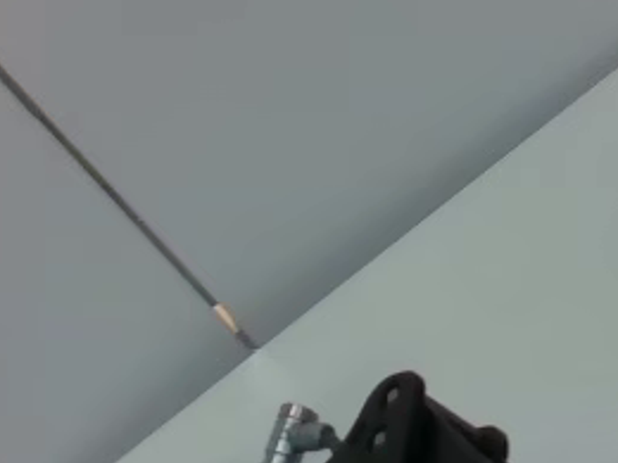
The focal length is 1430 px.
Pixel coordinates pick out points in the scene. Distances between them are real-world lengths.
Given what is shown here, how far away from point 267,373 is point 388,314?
7.4 cm

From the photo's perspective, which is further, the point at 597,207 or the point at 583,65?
the point at 583,65

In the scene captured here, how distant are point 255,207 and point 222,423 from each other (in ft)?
0.38

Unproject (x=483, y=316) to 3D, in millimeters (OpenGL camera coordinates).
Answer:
(83, -41, -684)

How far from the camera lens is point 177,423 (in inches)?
30.40

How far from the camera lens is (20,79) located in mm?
711

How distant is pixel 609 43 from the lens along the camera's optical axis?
0.80 metres

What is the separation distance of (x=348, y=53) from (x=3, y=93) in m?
0.17

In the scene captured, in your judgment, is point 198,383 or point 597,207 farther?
point 198,383

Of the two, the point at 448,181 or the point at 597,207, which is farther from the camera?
the point at 448,181

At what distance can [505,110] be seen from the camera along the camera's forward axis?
2.610 feet

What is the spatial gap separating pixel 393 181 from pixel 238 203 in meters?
0.09

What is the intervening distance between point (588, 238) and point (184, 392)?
0.25 metres

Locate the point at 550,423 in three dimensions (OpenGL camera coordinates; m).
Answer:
(0.102, -0.082, -0.601)

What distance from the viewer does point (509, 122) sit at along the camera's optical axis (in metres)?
0.80

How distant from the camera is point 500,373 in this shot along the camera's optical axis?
0.65 meters

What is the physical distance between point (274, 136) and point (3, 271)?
153 mm

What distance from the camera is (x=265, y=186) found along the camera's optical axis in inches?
30.35

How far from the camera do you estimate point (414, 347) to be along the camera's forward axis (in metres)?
0.70

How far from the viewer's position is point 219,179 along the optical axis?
762 mm

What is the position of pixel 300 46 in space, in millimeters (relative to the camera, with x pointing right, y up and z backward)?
(-4, 95, -745)
